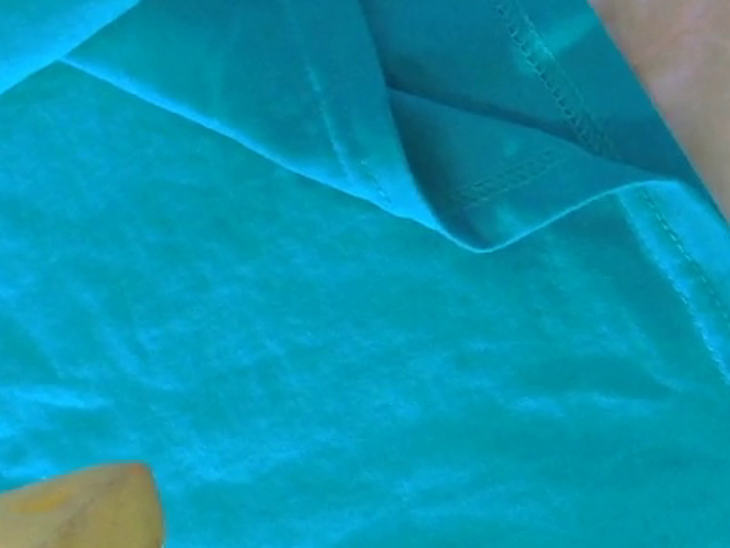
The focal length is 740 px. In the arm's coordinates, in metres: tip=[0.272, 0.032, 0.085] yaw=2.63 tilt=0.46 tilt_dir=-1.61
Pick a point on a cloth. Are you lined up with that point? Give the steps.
Cloth: pixel (266, 183)
Where the gripper would land: (536, 359)
Offset right in the picture: about -0.063 m
Offset up in the picture: about 0.041 m
Picture right, in the arm's axes = (cos(yaw), sin(yaw)) = (cos(2.63), sin(2.63)) = (-0.872, 0.490)
Picture up, in the arm's axes = (-sin(yaw), cos(yaw)) = (-0.490, -0.872)
Move = offset right * picture right + offset up * picture up = -0.063 * (-0.872, 0.490) + 0.041 * (-0.490, -0.872) = (0.035, -0.067) m
Target = tip + move = (0.272, 0.032) + (0.035, -0.067) = (0.307, -0.035) m
Length of the move = sqrt(0.035^2 + (-0.067)^2) = 0.076 m
Lined up (within 0.02 m)? 0.076 >= 0.02, so no
